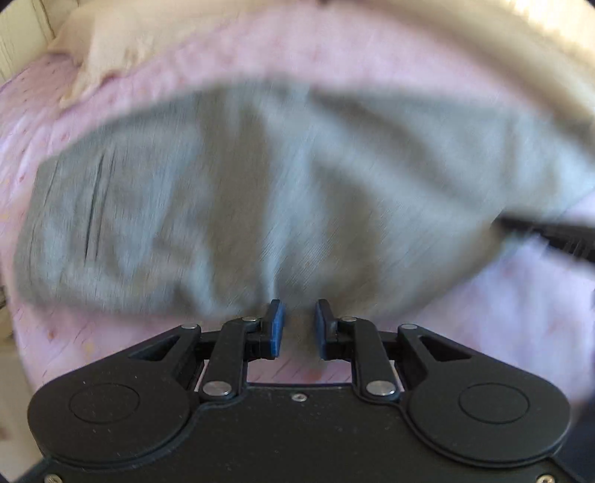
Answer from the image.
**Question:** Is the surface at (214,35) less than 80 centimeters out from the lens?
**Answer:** Yes

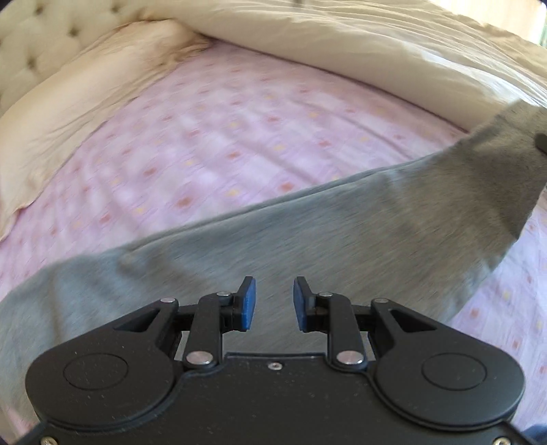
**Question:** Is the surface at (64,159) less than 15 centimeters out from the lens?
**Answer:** No

